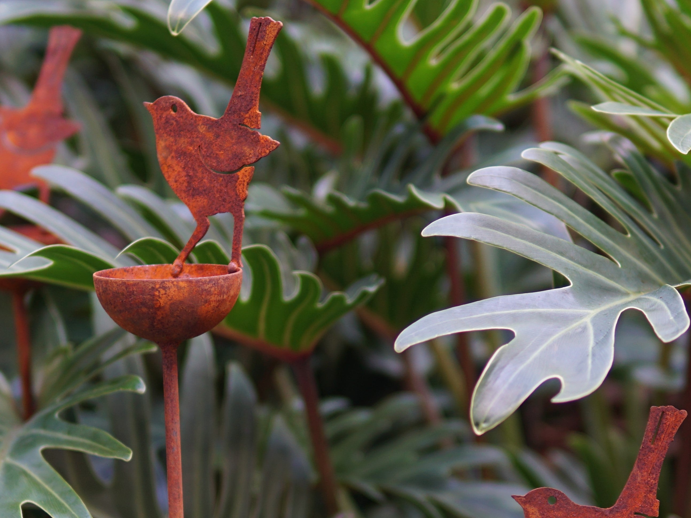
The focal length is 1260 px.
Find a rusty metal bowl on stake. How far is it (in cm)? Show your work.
Location: (168, 299)
Edge pixels: (98, 300), (237, 298)
Size in the image = sqrt((237 - 98)^2 + (300 - 298)^2) = 139 px
Physical size ≈ 8.1 cm
Distance = focal length * physical size / size in the image = 1260 * 8.1 / 139 = 73.4 cm
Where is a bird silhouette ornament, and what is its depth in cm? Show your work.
Location: (216, 146)
Edge pixels: (175, 276), (254, 18)
Size in the image = sqrt((254 - 175)^2 + (276 - 18)^2) = 270 px
Physical size ≈ 16.3 cm
Distance = focal length * physical size / size in the image = 1260 * 16.3 / 270 = 76.1 cm
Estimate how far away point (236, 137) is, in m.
0.755
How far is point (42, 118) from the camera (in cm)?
103.9
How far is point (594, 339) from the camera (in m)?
0.732
